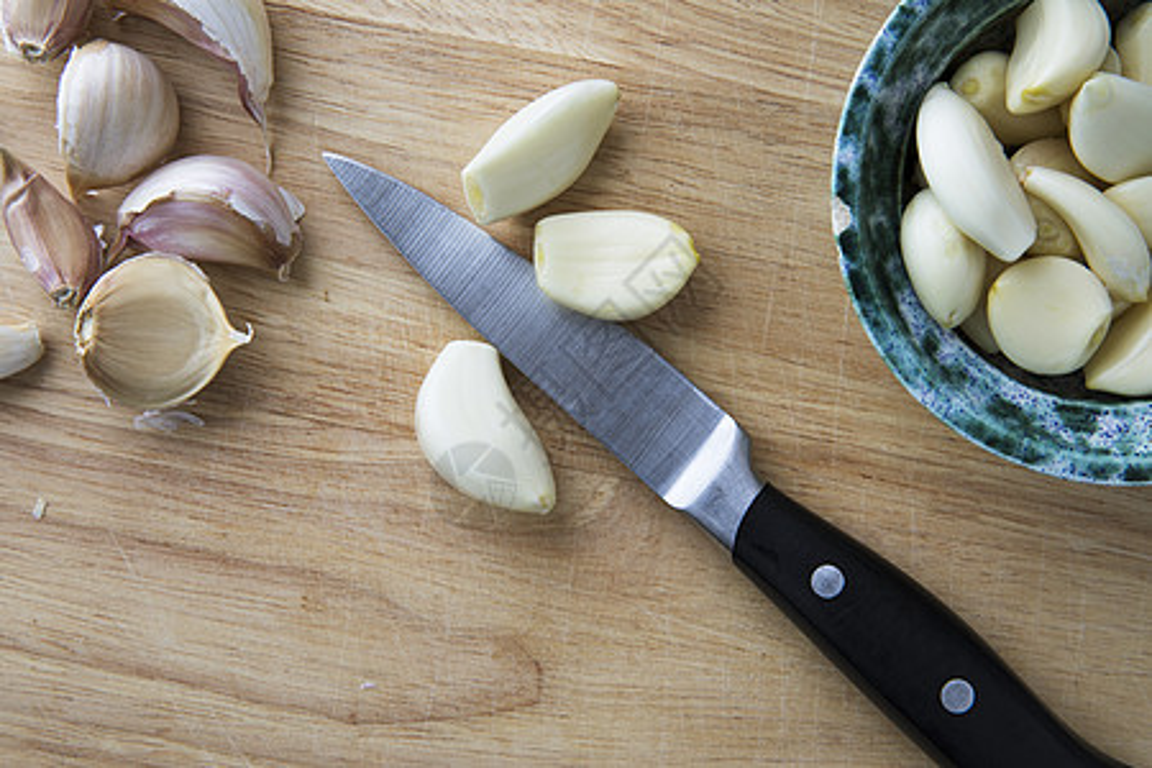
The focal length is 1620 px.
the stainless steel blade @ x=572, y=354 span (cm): 10.0
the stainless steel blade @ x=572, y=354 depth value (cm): 29.5
